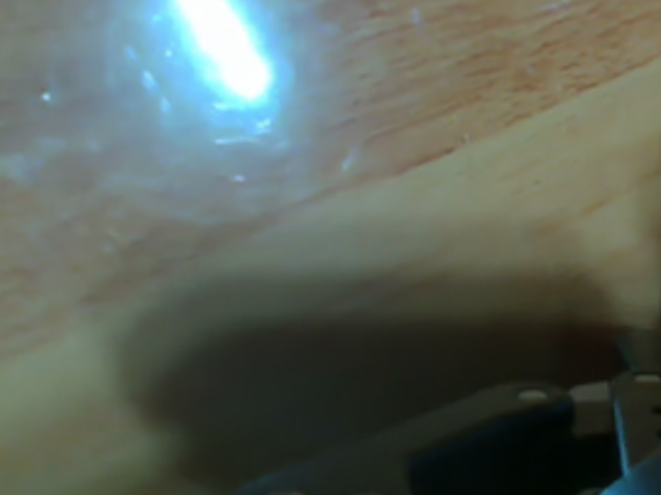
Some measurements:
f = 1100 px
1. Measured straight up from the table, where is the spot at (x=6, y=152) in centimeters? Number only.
0.0
